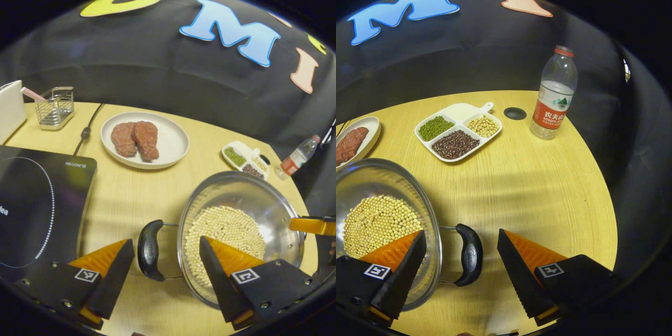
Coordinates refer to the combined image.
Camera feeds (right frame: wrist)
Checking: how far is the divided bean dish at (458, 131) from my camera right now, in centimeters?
28.3
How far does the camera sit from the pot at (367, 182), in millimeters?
175
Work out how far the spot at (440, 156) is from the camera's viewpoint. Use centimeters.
23.9
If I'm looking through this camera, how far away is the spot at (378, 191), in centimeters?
18.9
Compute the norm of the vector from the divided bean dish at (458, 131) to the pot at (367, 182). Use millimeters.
209
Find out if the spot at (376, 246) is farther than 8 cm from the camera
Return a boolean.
True
